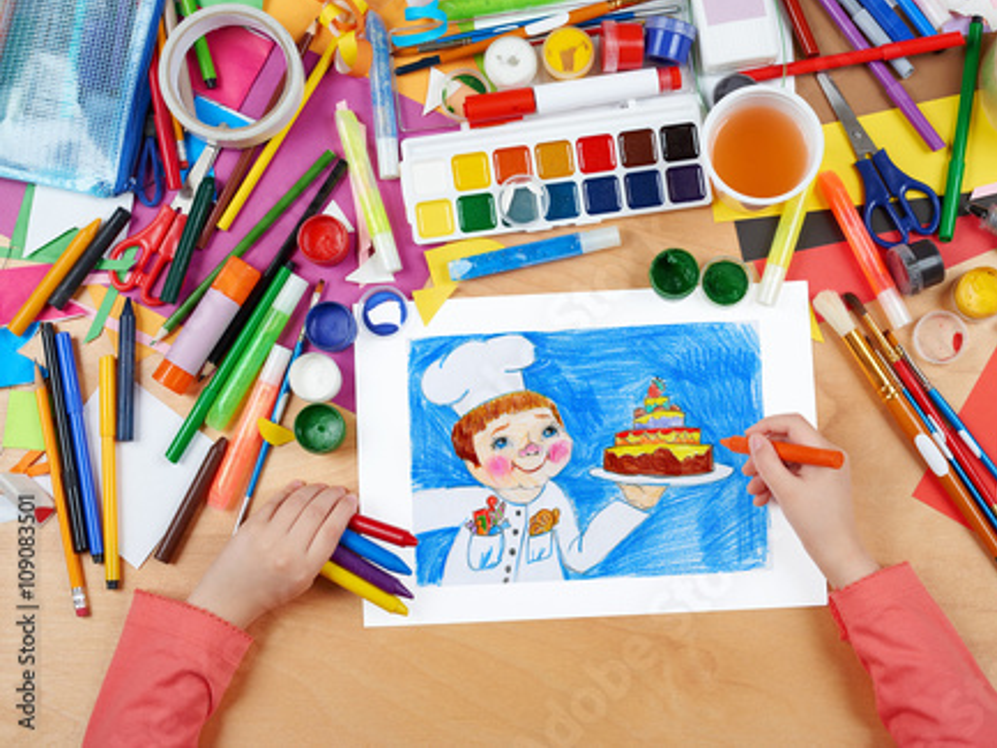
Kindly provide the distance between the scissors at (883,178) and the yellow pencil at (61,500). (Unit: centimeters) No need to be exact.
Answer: Just about 58 centimeters.
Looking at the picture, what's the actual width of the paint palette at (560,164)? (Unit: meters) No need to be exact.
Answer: It's about 0.07 meters across.
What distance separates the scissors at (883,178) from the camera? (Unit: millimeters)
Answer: Looks like 837 millimeters.
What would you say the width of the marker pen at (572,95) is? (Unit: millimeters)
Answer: About 18 millimeters across.
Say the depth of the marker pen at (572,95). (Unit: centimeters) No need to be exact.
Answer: Its depth is about 83 centimeters.
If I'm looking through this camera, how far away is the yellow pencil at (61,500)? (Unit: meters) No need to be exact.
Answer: It's about 0.83 meters away.
